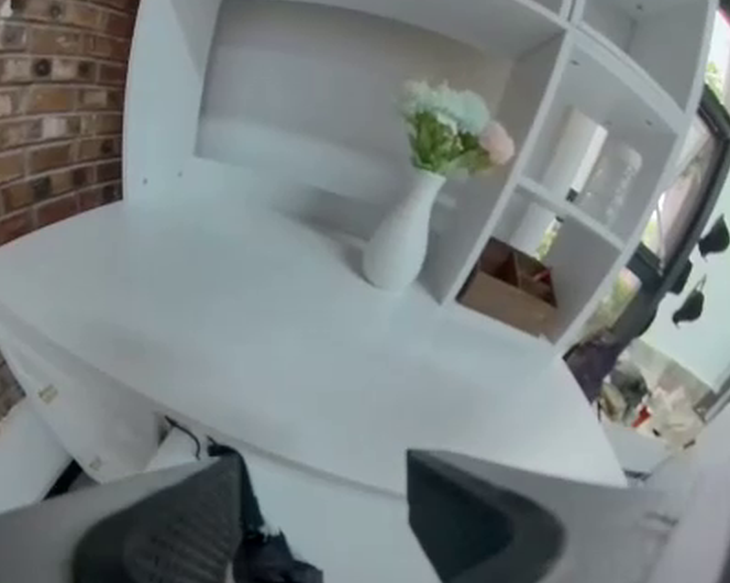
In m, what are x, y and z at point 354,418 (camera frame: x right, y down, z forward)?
(-0.007, 0.115, 0.234)

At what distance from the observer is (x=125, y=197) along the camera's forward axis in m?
0.444

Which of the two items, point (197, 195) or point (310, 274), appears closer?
point (310, 274)

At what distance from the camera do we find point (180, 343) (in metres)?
0.224

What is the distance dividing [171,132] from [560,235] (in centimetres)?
91.4

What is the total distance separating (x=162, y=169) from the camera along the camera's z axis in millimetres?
519

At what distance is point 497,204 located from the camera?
1.392ft

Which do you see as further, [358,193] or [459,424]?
[358,193]

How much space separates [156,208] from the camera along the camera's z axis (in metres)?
0.468

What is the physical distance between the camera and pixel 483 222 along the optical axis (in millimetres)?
453

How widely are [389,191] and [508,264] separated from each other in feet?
1.116

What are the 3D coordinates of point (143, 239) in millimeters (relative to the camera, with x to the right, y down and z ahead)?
(-347, -93, 354)

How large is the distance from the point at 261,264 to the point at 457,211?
415mm

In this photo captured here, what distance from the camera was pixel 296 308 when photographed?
0.344m

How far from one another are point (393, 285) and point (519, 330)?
27.3 centimetres

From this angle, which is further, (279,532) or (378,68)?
(378,68)

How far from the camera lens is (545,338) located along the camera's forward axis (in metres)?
0.541

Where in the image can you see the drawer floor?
(349, 514)
